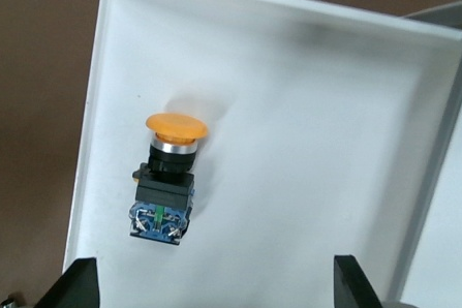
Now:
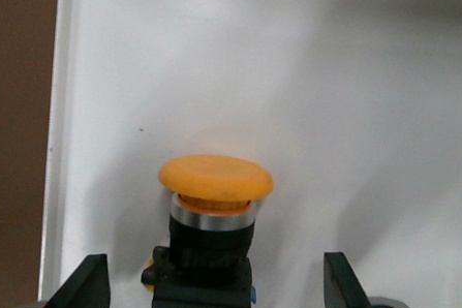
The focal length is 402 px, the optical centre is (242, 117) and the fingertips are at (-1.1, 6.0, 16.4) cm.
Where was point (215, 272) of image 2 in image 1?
[171, 175]
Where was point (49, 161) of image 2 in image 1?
[86, 109]
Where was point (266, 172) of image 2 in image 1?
[205, 125]
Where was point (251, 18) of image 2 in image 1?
[213, 41]
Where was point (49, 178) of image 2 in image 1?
[85, 119]
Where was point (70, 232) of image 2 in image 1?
[94, 151]
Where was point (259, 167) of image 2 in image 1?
[201, 123]
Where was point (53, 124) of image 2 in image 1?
[89, 89]
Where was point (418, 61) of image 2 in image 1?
[305, 72]
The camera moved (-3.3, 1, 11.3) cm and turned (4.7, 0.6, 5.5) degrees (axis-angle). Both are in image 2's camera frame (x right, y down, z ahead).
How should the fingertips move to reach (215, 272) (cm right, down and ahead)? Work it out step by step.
Same point in image 1: (171, 175)
Lens distortion: small
Corrected for the turn = (171, 175) rotated by (-4.7, -0.6, -5.5) degrees = (173, 216)
Parallax in y = 216 - 272 = -56 px
Pixels from centre = 216 - 117 = 99 px
Depth = (focal length * move down - pixels from centre * move ahead) / parallax = (402 * 1 - 99 * 11.3) / (-56) = (402 - 1118.7) / (-56) = -716.7 / (-56) = 12.8 cm
Right of the camera = (x - centre x) * depth / focal length = (215 - 242) * 12.8 / 402 = -0.9 cm
Down from the camera = (y - centre y) * depth / focal length = (272 - 117) * 12.8 / 402 = 4.9 cm
From the fingertips = (right, down, depth) - fingertips = (-0.9, 4.9, 12.8) - (-1.1, 6.0, 16.4) = (0.2, -1.1, -3.6) cm
Is that point where the fingertips would close? maybe
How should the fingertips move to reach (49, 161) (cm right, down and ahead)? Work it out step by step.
Same point in image 1: (86, 109)
Lens distortion: small
Corrected for the turn = (86, 109) rotated by (-4.7, -0.6, -5.5) degrees = (82, 157)
Parallax in x = 82 - 49 = 33 px
Pixels from centre = 82 - 242 = -160 px
Depth = (focal length * move right - pixels from centre * move ahead) / parallax = (402 * (-3.3) - (-160) * 11.3) / 33 = (-1326.6 - (-1808)) / 33 = 481.4 / 33 = 14.6 cm
Right of the camera = (x - centre x) * depth / focal length = (49 - 242) * 14.6 / 402 = -7.0 cm
Down from the camera = (y - centre y) * depth / focal length = (161 - 117) * 14.6 / 402 = 1.6 cm
From the fingertips = (right, down, depth) - fingertips = (-7.0, 1.6, 14.6) - (-1.1, 6.0, 16.4) = (-5.9, -4.4, -1.8) cm
Is that point where the fingertips would close? no
